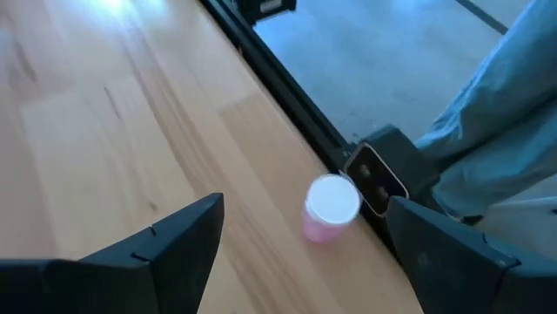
**So is the black frame rail at pixel (x=296, y=105) further from the camera than 400mm, would you say? Write 1 for yes and 0 for no.**
0

**depth from camera for the pink medicine bottle at pixel (x=331, y=208)**
145mm

**Quick check: how far is the black frame rail at pixel (x=296, y=105) from point (x=429, y=111)?**
1217mm

**Let me know the depth of point (x=255, y=193).**
214mm

**Estimate the distance from the camera to point (x=28, y=106).**
242mm

**What depth would a depth sensor at the camera report for point (x=234, y=102)?**
253mm

